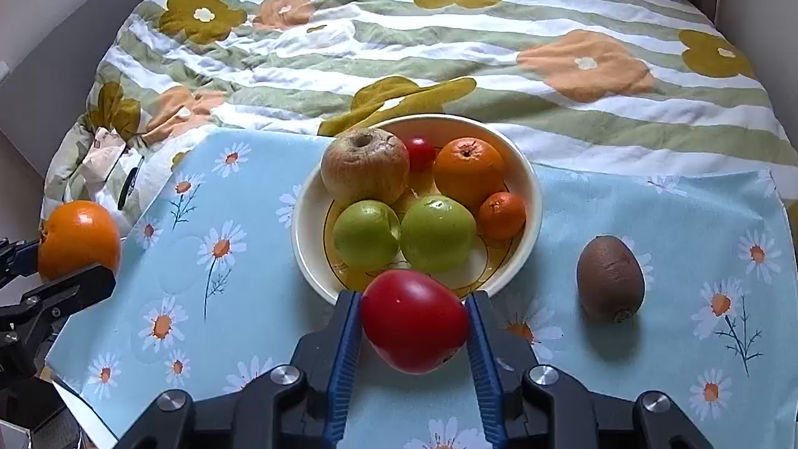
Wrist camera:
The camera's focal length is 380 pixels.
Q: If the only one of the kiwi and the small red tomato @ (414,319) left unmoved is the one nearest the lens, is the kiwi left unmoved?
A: no
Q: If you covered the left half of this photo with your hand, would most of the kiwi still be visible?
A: yes
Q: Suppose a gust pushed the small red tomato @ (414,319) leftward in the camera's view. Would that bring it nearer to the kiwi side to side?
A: no
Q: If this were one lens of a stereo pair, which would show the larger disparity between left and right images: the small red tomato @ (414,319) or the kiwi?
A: the small red tomato
